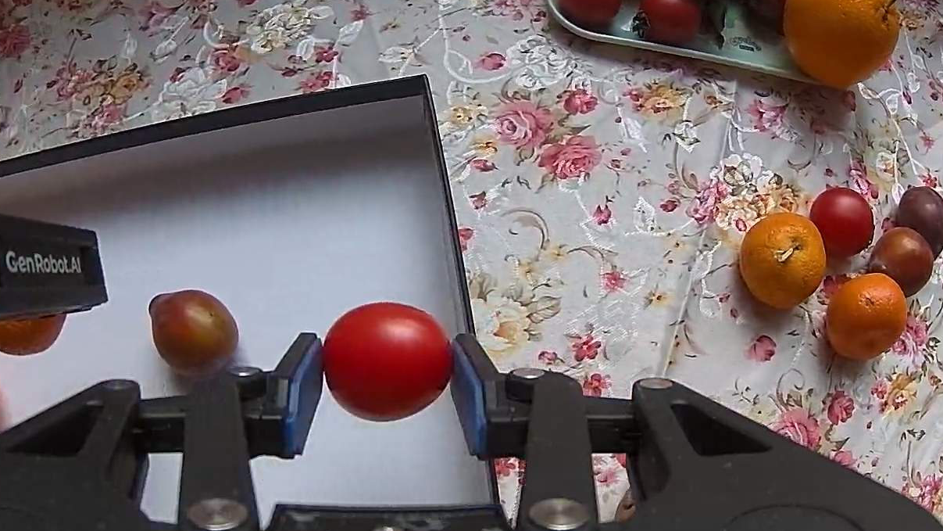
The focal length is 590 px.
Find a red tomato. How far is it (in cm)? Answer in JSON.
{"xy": [386, 361], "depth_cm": 12.0}
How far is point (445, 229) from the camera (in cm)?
23.9
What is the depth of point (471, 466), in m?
0.212
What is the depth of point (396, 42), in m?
0.299
